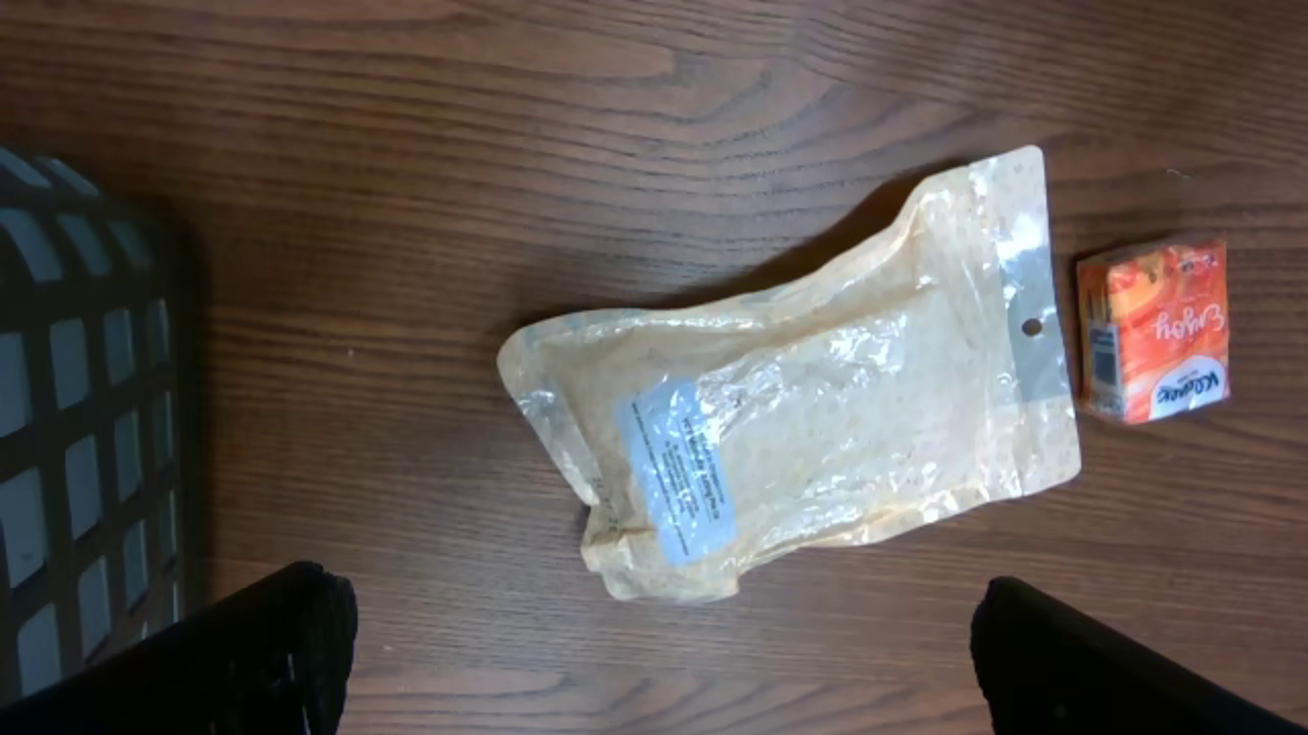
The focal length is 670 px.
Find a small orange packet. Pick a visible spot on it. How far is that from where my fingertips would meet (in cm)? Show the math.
Where the fingertips would meet: at (649, 603), depth ≈ 9.5 cm
Small orange packet: at (1151, 286), depth ≈ 28.0 cm
Ahead = object depth - fingertip depth = 28.0 - 9.5 = 18.5 cm
Right of the fingertips ≈ 21.2 cm
Down from the fingertips ≈ -6.9 cm
Total distance = √(ahead² + right² + down²) = √(18.5² + 21.2² + (-6.9)²) = 29.0 cm
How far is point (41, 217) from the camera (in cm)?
17.0
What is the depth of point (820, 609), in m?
0.329
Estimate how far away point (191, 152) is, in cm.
24.9
